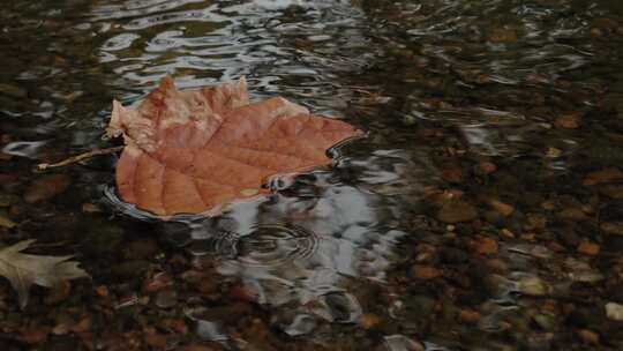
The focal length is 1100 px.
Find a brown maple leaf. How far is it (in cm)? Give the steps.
Location: (215, 146)
Edge pixels: (120, 159), (358, 132)
Apparent size = √((358 − 120)² + (159 − 132)²) = 240 px
Actual size ≈ 14.6 cm
Depth = focal length × actual size / apparent size = 1100 × 14.6 / 240 = 66.9 cm
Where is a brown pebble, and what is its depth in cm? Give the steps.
Location: (457, 211)
Edge pixels: (437, 213), (477, 211)
Apparent size = √((477 − 437)² + (213 − 211)²) = 40 px
Actual size ≈ 2.2 cm
Depth = focal length × actual size / apparent size = 1100 × 2.2 / 40 = 60.5 cm
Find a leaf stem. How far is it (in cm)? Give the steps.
Location: (79, 158)
Edge pixels: (37, 169), (122, 147)
Apparent size = √((122 − 37)² + (169 − 147)²) = 88 px
Actual size ≈ 5.4 cm
Depth = focal length × actual size / apparent size = 1100 × 5.4 / 88 = 67.5 cm
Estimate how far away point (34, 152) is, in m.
0.693
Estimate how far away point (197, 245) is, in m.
0.602
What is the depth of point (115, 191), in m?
0.648
